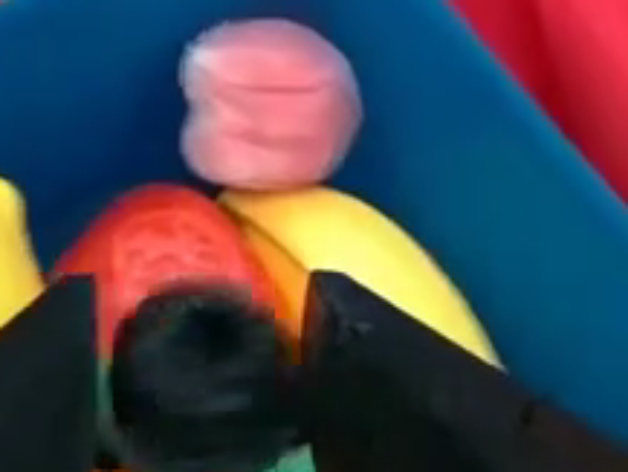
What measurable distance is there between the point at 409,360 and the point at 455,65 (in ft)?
0.273

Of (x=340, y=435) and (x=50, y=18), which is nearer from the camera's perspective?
(x=340, y=435)

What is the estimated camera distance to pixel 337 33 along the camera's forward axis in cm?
17.2

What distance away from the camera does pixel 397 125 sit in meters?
0.173

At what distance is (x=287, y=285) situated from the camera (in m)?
0.160

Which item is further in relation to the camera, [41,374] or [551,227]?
[551,227]

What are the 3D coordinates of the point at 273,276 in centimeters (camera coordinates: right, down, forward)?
(-0.7, 0.7, 16.0)

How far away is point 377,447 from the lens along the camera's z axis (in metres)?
0.087

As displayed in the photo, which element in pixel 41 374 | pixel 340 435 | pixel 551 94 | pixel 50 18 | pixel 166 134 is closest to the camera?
pixel 41 374

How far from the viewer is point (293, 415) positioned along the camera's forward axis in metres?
0.110

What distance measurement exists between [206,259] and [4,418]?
8.3cm

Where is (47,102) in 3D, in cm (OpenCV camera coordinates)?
(-4.7, -2.3, 15.9)

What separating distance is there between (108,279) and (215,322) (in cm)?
4.2

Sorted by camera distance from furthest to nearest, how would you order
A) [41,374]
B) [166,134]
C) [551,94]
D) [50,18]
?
[551,94] → [166,134] → [50,18] → [41,374]

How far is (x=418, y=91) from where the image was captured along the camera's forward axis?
0.166 metres

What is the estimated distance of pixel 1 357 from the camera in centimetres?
7.9

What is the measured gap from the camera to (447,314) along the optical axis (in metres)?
0.162

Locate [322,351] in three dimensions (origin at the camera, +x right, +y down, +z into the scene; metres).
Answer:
(0.000, 0.012, 0.100)

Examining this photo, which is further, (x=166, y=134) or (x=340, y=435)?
(x=166, y=134)

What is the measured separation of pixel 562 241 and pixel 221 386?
0.228 ft

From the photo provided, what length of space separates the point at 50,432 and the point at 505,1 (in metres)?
0.184

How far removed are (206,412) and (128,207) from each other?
0.058 m

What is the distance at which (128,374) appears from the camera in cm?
10.6
